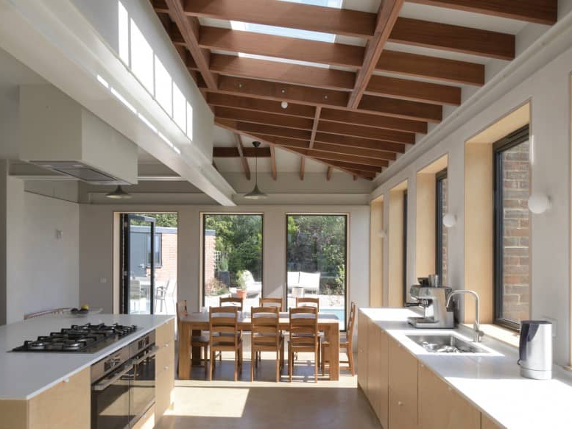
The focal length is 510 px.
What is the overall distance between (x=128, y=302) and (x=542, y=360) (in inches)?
346

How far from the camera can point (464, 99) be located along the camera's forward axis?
3.97 metres

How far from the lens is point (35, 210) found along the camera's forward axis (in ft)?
27.2

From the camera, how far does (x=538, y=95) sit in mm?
2918

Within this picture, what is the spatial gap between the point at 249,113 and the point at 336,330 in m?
3.12

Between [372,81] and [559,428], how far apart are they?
2884 millimetres

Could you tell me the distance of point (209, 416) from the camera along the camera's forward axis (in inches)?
207

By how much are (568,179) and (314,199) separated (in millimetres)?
7159

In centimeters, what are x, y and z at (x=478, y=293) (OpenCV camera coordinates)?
(162, 66, 426)

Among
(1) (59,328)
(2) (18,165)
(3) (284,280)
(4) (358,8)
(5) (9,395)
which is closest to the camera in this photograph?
(5) (9,395)

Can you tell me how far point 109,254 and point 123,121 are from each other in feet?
22.7

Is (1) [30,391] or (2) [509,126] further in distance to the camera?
(2) [509,126]

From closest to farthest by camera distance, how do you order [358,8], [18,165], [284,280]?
[358,8], [18,165], [284,280]

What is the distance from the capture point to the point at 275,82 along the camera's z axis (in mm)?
4662

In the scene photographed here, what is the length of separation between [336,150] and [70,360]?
482cm

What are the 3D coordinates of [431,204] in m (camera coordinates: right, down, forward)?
(1.69, -0.12, 5.91)

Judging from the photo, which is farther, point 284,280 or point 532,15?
point 284,280

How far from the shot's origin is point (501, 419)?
77.1 inches

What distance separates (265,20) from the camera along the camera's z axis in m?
2.99

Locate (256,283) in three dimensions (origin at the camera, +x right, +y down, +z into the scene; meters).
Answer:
(-0.57, 1.34, 9.89)

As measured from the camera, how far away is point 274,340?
679 cm

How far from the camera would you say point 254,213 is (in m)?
9.85

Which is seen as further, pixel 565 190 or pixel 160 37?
pixel 160 37
